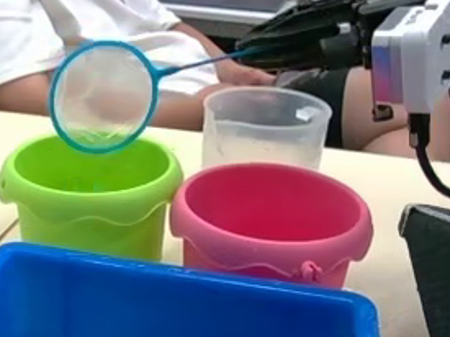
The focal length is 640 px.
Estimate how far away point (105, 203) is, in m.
0.358
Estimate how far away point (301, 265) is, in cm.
32.0
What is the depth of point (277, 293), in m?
0.302
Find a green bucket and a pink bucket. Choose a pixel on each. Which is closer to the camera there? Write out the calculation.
Green bucket: at (89, 202), depth ~ 35.6 cm
Pink bucket: at (256, 221), depth ~ 40.4 cm
Compare the depths: 35.6 < 40.4
Closer to the camera: green bucket
